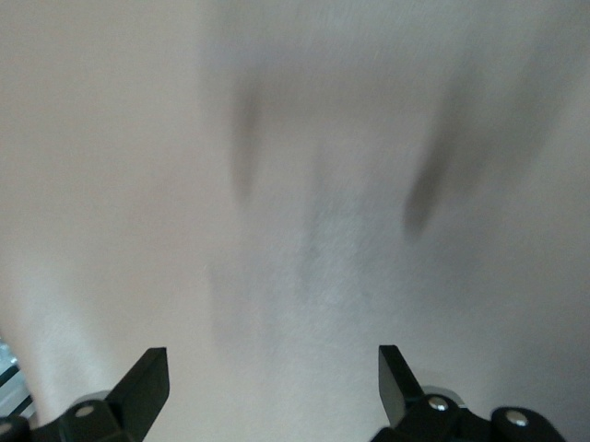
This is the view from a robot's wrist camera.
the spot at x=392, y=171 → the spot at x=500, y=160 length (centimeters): 4.7
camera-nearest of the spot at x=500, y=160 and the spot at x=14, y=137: spot at x=500, y=160
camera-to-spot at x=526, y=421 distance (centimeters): 9.2
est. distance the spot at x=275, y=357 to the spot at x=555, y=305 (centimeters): 16.8
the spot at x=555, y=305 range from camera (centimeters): 18.2
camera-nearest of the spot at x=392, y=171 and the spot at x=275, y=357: spot at x=392, y=171
